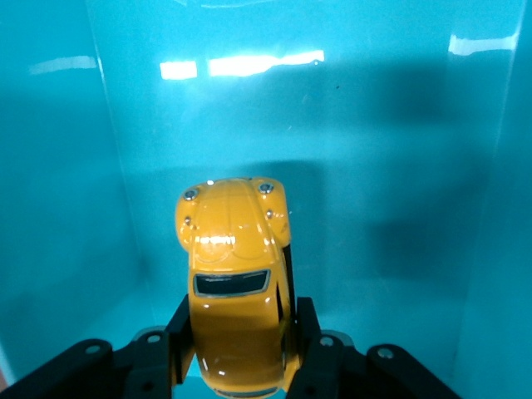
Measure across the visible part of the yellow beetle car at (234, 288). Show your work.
True span ≈ 3.9 cm
Edge pixels: (189, 294), (287, 282)
Span in the image = √((287 − 189)² + (294 − 282)²) = 99 px
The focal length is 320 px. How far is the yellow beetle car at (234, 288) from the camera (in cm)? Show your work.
Distance from the camera = focal length × true span ÷ span in the image = 320 × 3.9 ÷ 99 = 12.6 cm
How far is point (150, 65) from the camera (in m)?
0.180
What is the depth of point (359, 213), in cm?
19.5
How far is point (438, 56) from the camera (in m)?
0.160
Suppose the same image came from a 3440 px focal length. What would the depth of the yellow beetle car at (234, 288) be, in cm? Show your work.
Distance from the camera = focal length × true span ÷ span in the image = 3440 × 3.9 ÷ 99 = 135.5 cm
